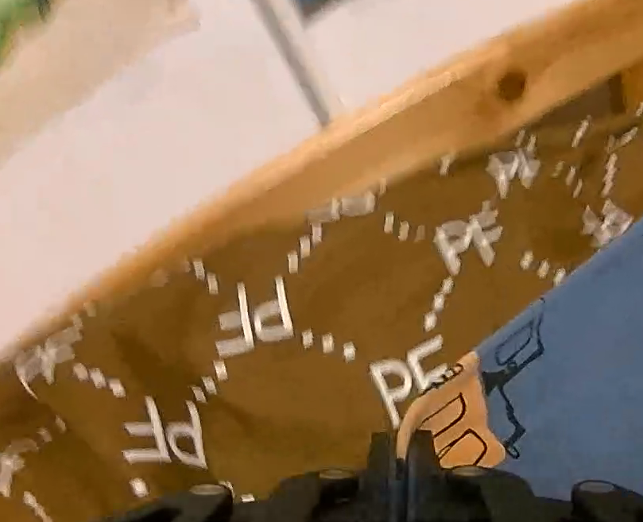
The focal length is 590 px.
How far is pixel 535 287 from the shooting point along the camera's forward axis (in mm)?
260

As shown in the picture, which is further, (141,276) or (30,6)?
(30,6)

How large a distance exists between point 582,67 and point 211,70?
25.4 centimetres

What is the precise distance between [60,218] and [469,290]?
283mm

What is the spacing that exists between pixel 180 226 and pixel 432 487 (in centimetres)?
24.1

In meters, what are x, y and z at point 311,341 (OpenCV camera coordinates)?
(-0.004, 0.033, 0.245)

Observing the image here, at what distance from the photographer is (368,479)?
4.25 inches

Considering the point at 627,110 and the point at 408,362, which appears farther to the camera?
the point at 627,110

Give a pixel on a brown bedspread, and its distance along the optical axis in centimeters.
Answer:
(266, 310), 25.3 centimeters

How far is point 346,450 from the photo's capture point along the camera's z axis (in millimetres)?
213

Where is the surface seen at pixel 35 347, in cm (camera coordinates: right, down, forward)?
(-13.0, 3.6, 24.2)

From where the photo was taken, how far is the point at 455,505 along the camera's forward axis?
3.71 inches

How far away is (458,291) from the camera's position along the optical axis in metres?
0.257

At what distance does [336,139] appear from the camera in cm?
34.0

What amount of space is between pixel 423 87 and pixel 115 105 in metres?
0.200

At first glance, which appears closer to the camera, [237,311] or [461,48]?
[237,311]

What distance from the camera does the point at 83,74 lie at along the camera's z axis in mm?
353

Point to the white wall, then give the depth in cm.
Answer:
(473,16), 40.5 cm

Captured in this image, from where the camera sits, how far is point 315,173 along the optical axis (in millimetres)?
333
